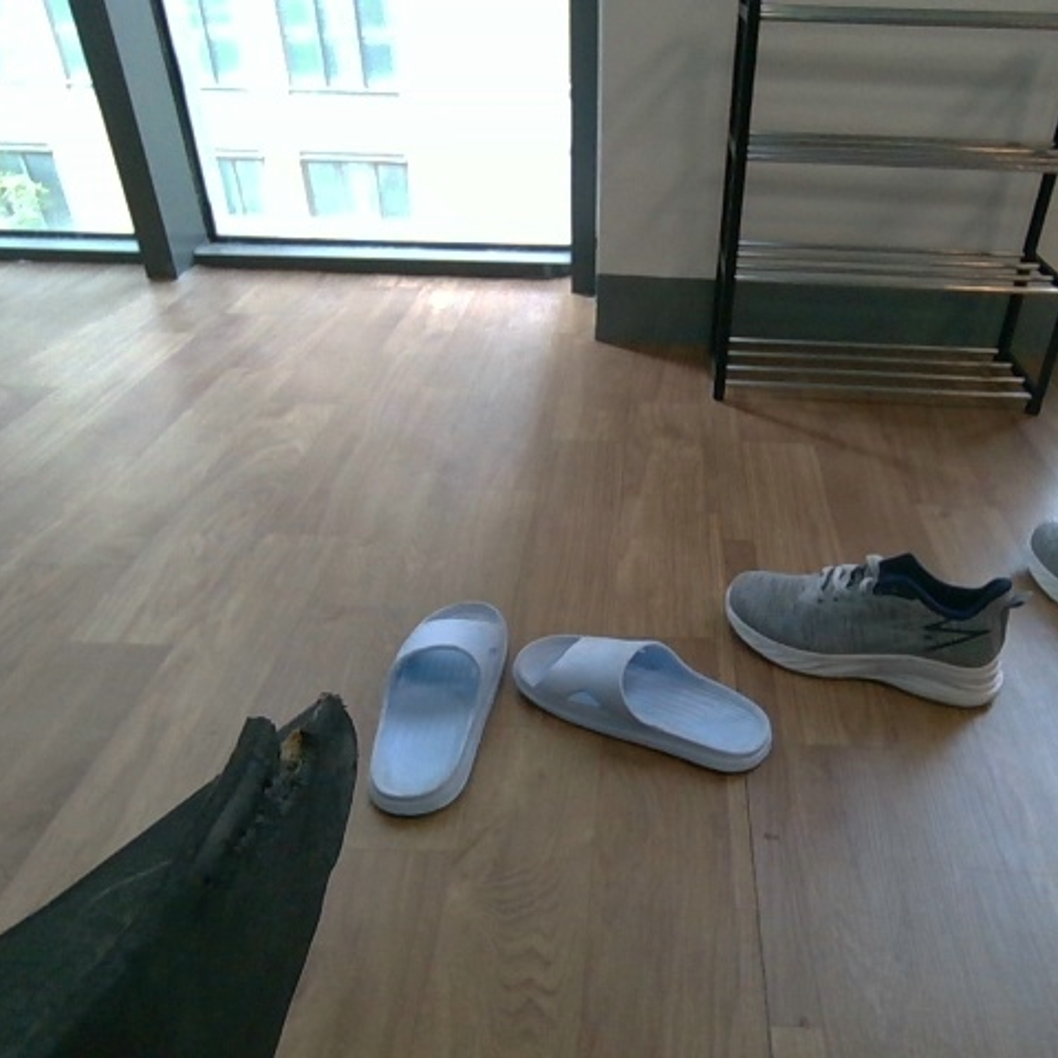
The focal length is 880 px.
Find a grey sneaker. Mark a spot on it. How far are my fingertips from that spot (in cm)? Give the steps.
Where the fingertips would meet: at (702, 727), depth ~ 10.2 cm
Grey sneaker: at (882, 618), depth ~ 79.5 cm
Forward = object depth - fingertip depth = 79.5 - 10.2 = 69.3 cm
Right of the fingertips ~ 22.4 cm
Down from the fingertips ~ 4.8 cm
Distance = sqrt(forward**2 + right**2 + down**2) = sqrt(69.3**2 + 22.4**2 + 4.8**2) = 73.0 cm
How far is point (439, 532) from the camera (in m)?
1.01
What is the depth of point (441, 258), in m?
1.86
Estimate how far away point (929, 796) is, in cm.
71.0
